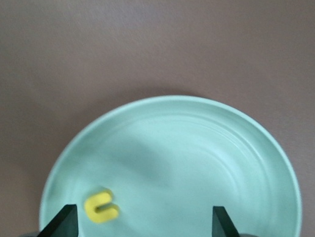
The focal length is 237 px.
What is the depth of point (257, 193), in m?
0.199
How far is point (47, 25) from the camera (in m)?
0.178
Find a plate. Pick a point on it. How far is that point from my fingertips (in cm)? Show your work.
Where the fingertips would meet: at (147, 212), depth: about 16.4 cm
Plate: at (210, 143), depth: about 19.2 cm
Ahead = object depth - fingertip depth = 19.2 - 16.4 = 2.8 cm
Right of the fingertips: about 4.9 cm
Down from the fingertips: about -4.5 cm
Straight-line distance = sqrt(ahead^2 + right^2 + down^2) = sqrt(2.8^2 + 4.9^2 + (-4.5)^2) = 7.2 cm
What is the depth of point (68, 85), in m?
0.185
